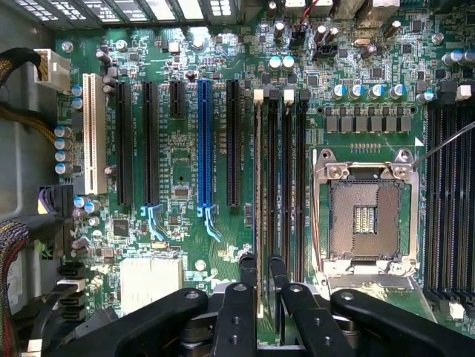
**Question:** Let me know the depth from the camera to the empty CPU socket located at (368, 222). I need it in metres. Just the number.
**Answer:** 0.211

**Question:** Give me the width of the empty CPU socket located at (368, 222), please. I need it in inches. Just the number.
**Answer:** 1.9

